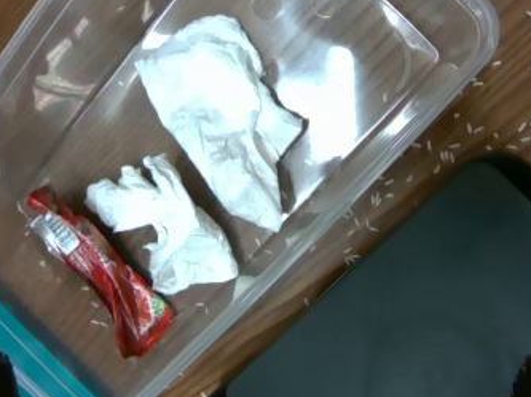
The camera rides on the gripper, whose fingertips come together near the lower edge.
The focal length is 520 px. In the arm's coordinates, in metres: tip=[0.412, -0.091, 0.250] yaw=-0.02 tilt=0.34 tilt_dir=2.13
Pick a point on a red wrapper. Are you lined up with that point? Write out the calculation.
Red wrapper: pixel (77, 243)
Going straight down, the gripper lands at: (326, 215)
Gap right in the picture ≈ -0.179 m
Gap up in the picture ≈ -0.042 m
Picture right, in the arm's axes = (cos(yaw), sin(yaw)) = (cos(-0.02), sin(-0.02)) = (1.000, -0.020)
Picture up, in the arm's axes = (-sin(yaw), cos(yaw)) = (0.020, 1.000)
Move = gap right × picture right + gap up × picture up = -0.179 × (1.000, -0.020) + (-0.042) × (0.020, 1.000) = (-0.180, -0.038) m
Goal = tip + move = (0.412, -0.091) + (-0.180, -0.038) = (0.232, -0.129) m
Distance to move = √((-0.180)² + (-0.038)²) = 0.184 m
Lined up (within 0.02 m)? 0.184 ≥ 0.02, so no
